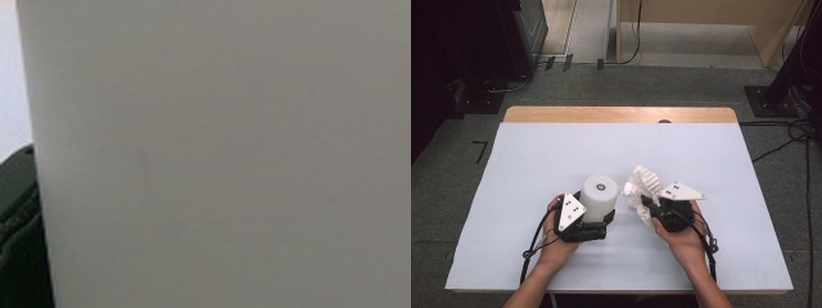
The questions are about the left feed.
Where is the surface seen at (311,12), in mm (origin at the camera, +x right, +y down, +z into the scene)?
(9, -12, 48)

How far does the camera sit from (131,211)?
0.062 m

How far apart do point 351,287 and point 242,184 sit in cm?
1.5

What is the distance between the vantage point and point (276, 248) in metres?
0.056

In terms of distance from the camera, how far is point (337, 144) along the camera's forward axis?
5.1 centimetres

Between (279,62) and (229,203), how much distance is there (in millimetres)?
15

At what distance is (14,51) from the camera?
1.053 feet

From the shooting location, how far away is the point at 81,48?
0.060 metres

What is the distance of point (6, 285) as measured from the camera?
0.251 feet

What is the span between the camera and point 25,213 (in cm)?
8.1

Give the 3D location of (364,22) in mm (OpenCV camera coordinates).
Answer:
(13, -11, 47)

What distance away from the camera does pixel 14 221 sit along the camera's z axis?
0.260ft

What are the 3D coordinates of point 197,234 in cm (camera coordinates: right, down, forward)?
(-0.1, 0.8, 5.9)

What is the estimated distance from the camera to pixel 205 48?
0.052 meters
